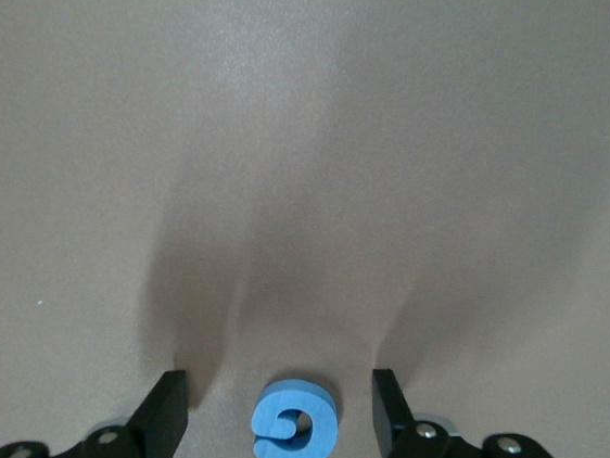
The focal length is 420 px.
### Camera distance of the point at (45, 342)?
0.153 m, roughly.

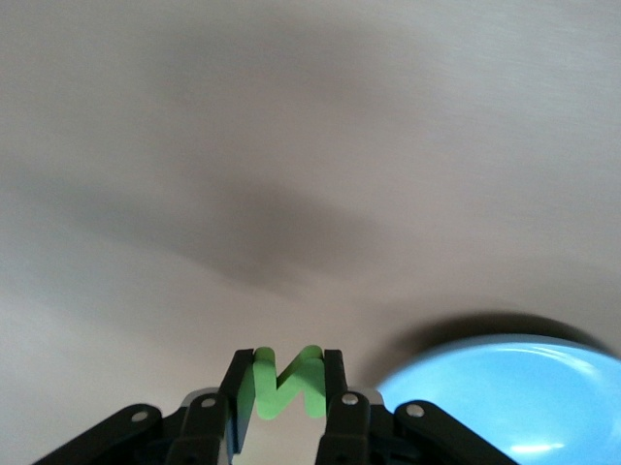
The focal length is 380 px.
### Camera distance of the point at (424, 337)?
0.243 m, roughly.

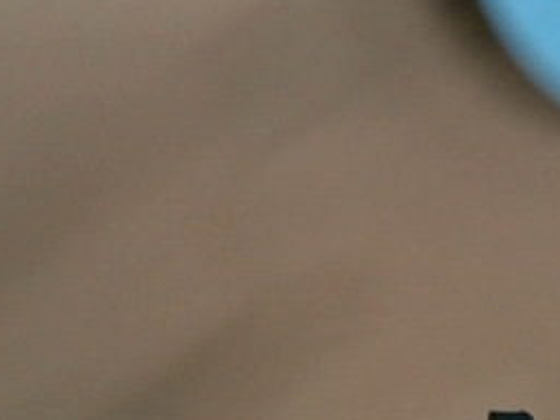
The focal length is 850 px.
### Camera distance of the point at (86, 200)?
0.253 m, roughly.

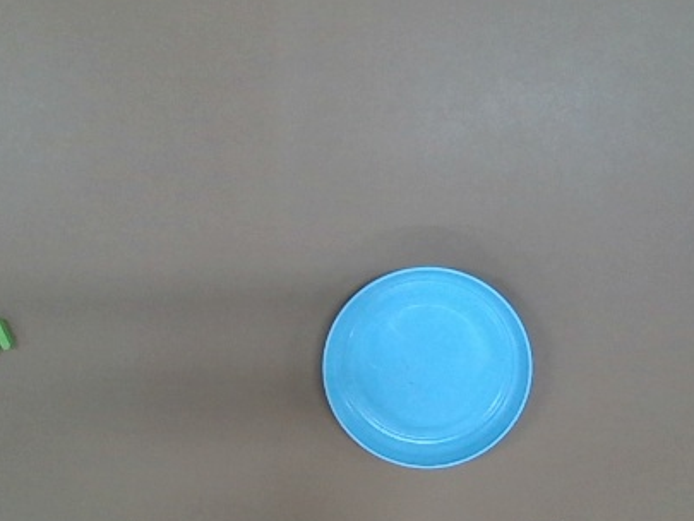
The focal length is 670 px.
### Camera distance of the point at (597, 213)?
0.614 m, roughly.

